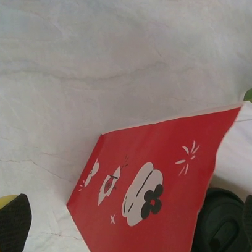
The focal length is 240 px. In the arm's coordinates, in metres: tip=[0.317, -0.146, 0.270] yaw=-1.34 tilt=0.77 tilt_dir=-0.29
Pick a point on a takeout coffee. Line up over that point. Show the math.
Takeout coffee: at (222, 233)
Going straight down, the gripper lands at: (52, 177)
Gap right in the picture ≈ 0.163 m
Gap up in the picture ≈ -0.058 m
Picture right, in the arm's axes = (cos(yaw), sin(yaw)) = (cos(-1.34), sin(-1.34)) = (0.229, -0.973)
Picture up, in the arm's axes = (-sin(yaw), cos(yaw)) = (0.973, 0.229)
Move = gap right × picture right + gap up × picture up = 0.163 × (0.229, -0.973) + (-0.058) × (0.973, 0.229) = (-0.019, -0.172) m
Goal = tip + move = (0.317, -0.146) + (-0.019, -0.172) = (0.298, -0.318) m
Distance to move = √((-0.019)² + (-0.172)²) = 0.173 m
Lined up before the move (within 0.02 m)? 0.173 ≥ 0.02, so no
